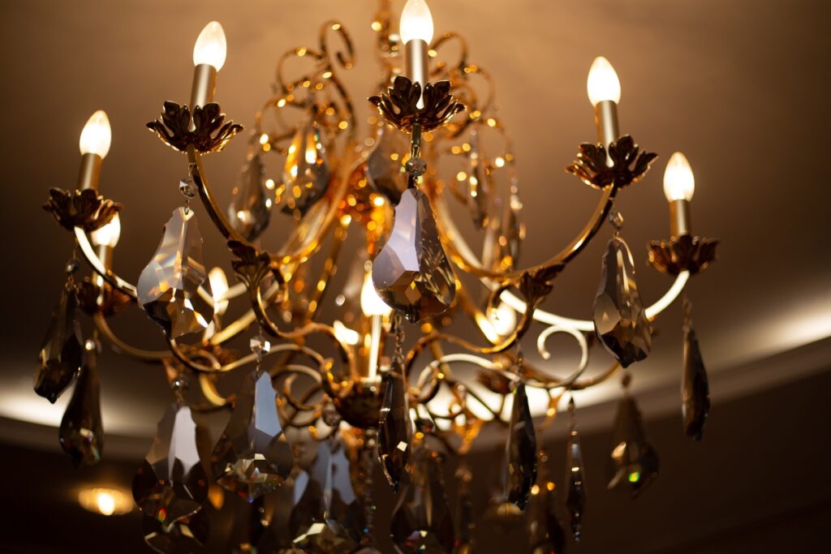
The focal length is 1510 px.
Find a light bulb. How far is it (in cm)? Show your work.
Pixel: (602, 82)
Endpoints: (599, 57), (604, 99)
Span in pixels = √((604 - 599)² + (99 - 57)²) = 42 px
Actual span ≈ 4.4 cm
Distance from the camera = focal length · actual span / span in pixels = 1510 · 4.4 / 42 = 158.2 cm
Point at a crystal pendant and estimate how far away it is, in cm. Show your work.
Pixel: (414, 262)
Endpoints: (409, 188), (419, 319)
Span in pixels = √((419 - 409)² + (319 - 188)²) = 131 px
Actual span ≈ 11.2 cm
Distance from the camera = focal length · actual span / span in pixels = 1510 · 11.2 / 131 = 129.1 cm
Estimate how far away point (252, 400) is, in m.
1.564
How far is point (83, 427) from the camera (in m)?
1.609
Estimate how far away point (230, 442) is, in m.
1.560
